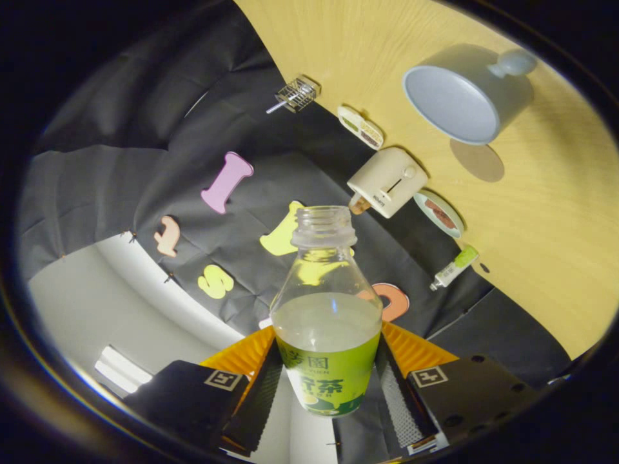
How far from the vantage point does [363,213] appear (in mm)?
796

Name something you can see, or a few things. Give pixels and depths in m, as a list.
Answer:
- juice bottle [327, 322]: 0.084 m
- cream toaster-like toy [387, 182]: 0.439 m

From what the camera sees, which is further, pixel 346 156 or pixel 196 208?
pixel 196 208

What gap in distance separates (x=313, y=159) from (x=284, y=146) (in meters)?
0.131

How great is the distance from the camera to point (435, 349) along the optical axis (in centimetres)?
7.4

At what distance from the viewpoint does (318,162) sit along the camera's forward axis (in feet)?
2.463

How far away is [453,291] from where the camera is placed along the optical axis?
2.638ft

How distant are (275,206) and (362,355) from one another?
81.3cm

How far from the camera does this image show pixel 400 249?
81.0 cm

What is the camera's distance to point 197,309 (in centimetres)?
115.4

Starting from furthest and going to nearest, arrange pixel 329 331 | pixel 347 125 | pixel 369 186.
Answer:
pixel 347 125 → pixel 369 186 → pixel 329 331

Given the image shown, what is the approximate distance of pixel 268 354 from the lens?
3.47 inches

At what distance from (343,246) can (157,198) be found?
49.47 inches

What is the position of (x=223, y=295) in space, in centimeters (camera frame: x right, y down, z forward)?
(-49.7, 40.6, 105.8)

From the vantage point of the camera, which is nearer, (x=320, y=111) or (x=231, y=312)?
(x=320, y=111)

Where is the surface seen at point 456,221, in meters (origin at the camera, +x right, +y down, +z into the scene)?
(0.414, -0.038, 0.481)

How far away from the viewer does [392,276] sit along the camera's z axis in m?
0.860

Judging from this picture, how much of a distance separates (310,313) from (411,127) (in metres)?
0.463
